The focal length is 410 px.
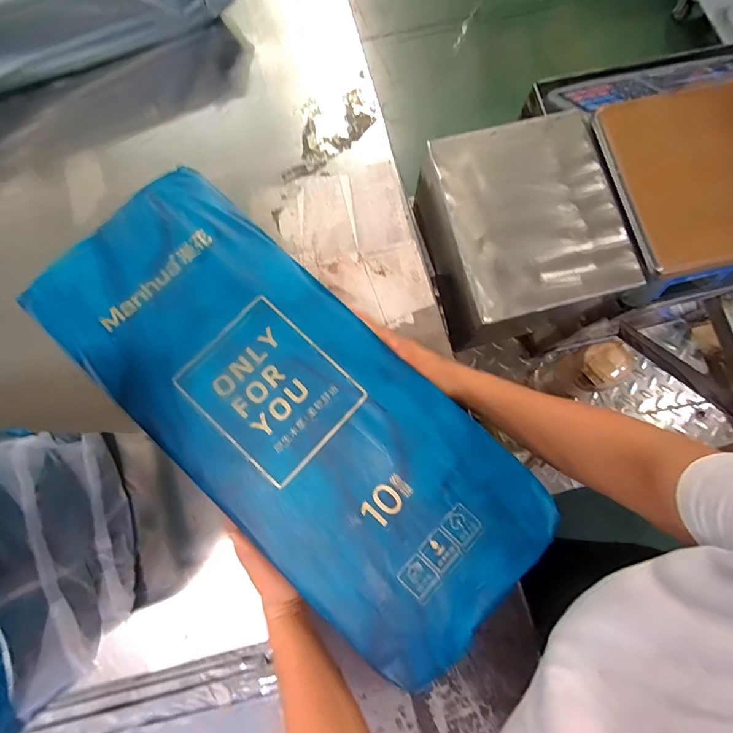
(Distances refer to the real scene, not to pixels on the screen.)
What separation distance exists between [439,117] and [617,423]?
1532 mm

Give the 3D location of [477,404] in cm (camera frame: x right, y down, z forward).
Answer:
(11.9, 4.1, 44.3)

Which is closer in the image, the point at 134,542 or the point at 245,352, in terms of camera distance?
the point at 245,352

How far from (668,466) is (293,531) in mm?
337

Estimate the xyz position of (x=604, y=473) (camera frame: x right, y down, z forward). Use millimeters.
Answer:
(224, 101, 390)

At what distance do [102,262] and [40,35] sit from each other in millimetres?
398

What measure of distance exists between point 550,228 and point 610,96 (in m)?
0.234

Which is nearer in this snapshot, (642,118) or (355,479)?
(355,479)

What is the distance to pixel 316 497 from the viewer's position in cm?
38.9

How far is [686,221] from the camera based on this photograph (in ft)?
1.670

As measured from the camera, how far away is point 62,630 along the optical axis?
31.7cm

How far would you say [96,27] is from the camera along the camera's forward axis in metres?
0.572

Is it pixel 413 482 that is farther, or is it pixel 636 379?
pixel 636 379

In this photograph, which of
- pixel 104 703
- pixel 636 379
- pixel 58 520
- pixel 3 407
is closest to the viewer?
pixel 58 520

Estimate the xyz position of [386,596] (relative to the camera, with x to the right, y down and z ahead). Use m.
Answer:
(0.018, 0.207, 0.372)

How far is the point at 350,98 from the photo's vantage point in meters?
0.585

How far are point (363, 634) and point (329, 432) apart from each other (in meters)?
0.181

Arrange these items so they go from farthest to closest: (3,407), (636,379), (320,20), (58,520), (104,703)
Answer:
(636,379) > (320,20) > (3,407) > (104,703) > (58,520)

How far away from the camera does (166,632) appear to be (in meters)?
0.464

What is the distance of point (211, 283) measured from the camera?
0.422 m

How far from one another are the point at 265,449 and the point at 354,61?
56.4 centimetres

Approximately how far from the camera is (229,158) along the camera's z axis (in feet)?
1.857

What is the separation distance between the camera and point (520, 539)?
38.4 centimetres
